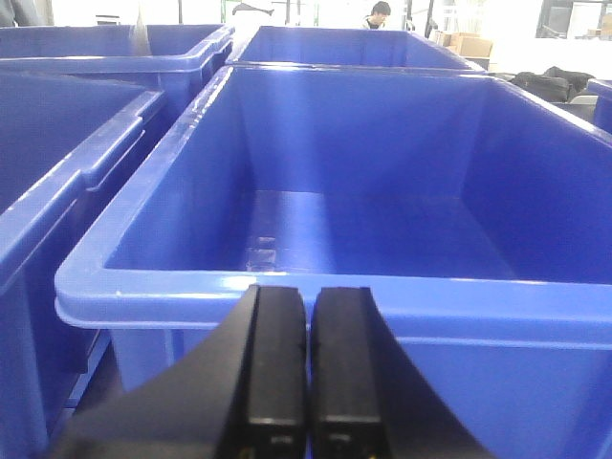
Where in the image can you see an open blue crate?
(373, 234)
